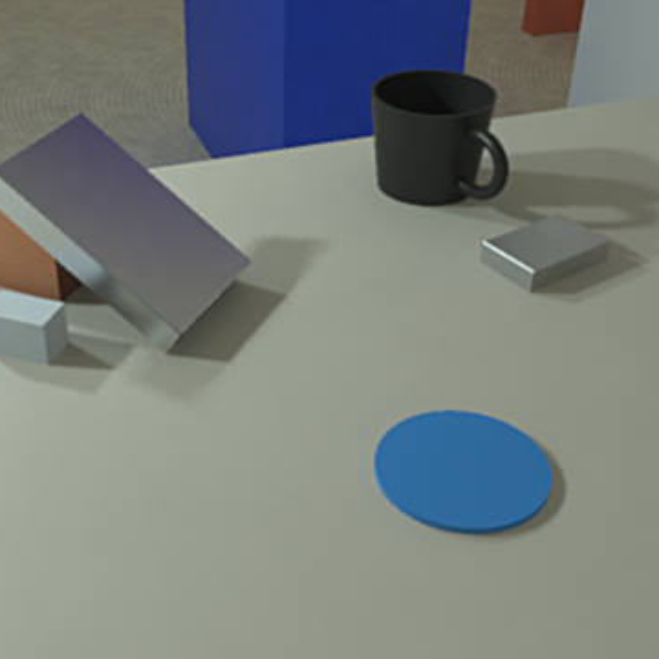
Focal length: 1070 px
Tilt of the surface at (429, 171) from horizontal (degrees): 83 degrees
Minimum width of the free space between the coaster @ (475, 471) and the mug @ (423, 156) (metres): 0.206 meters
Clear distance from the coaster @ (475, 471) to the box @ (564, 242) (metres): 0.132 meters
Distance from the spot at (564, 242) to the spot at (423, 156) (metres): 0.113 meters
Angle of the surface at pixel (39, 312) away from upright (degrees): 89 degrees
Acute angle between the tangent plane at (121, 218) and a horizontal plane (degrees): 33 degrees
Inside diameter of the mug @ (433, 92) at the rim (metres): 0.081 meters
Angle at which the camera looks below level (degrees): 35 degrees
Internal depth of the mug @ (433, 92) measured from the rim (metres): 0.068 meters
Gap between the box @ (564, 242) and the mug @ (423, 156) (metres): 0.029 meters
